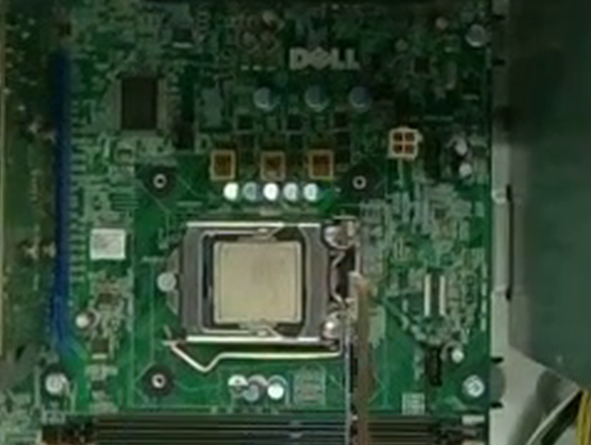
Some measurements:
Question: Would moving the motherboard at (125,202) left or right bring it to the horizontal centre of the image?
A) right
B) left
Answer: A) right

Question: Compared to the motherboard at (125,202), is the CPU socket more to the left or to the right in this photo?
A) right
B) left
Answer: A) right

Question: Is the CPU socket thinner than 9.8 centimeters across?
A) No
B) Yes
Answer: B) Yes

